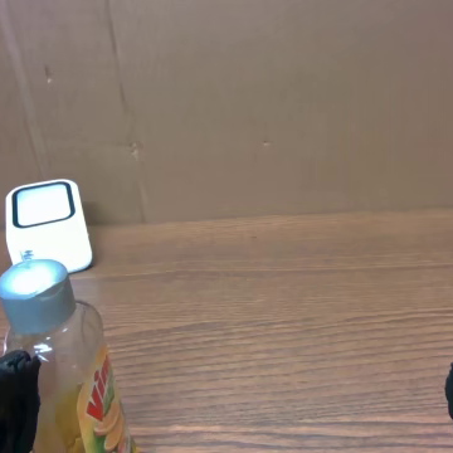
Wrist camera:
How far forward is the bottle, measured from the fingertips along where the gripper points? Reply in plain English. Approx. 3.2 inches.
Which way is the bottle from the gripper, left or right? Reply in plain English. Left for the bottle.
